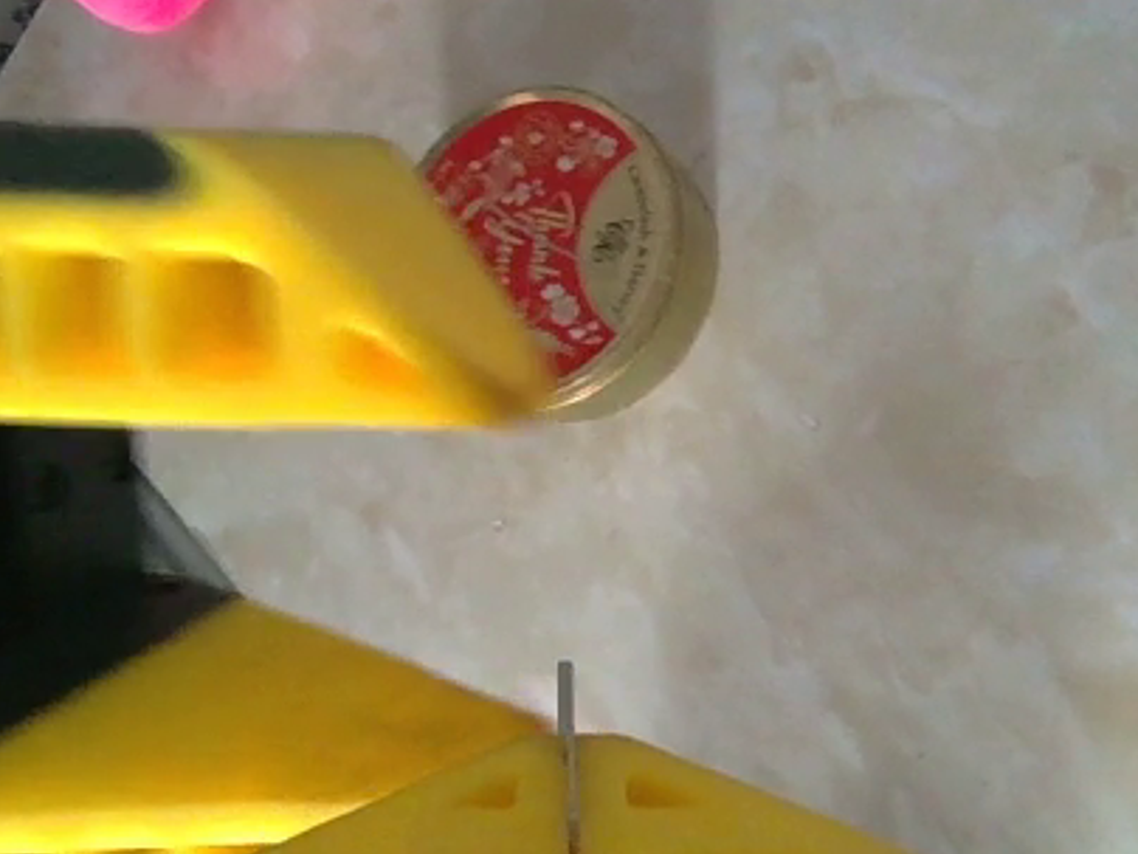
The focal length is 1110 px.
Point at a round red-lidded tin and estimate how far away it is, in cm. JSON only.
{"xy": [567, 195], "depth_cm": 32.7}
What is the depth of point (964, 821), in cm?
28.1
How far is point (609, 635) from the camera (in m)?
0.337
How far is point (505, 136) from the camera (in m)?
0.342
